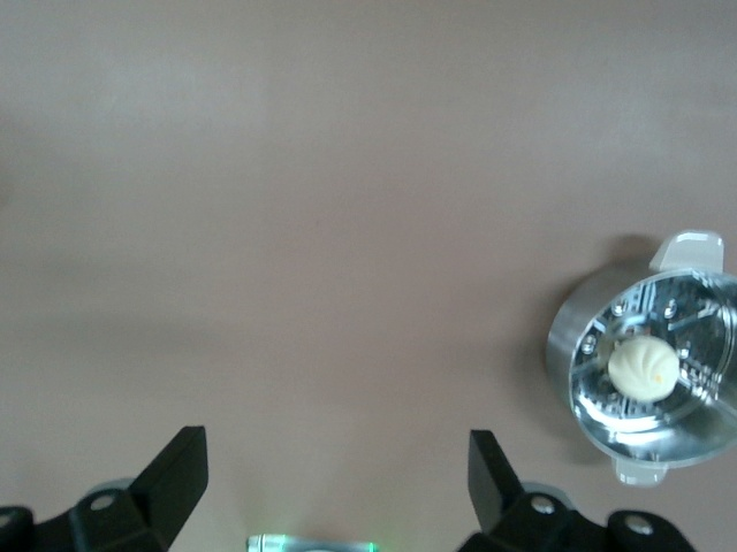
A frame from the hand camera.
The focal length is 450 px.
Point column 694, row 431 — depth?
552 millimeters

Point column 210, row 309 — depth?
570 millimeters

Point column 487, row 424 — depth?
600 millimeters

Point column 388, row 250 — depth?
545 millimeters

Point column 197, row 405 — depth?
604 millimeters

Point column 386, row 345 — depth?
575 millimeters

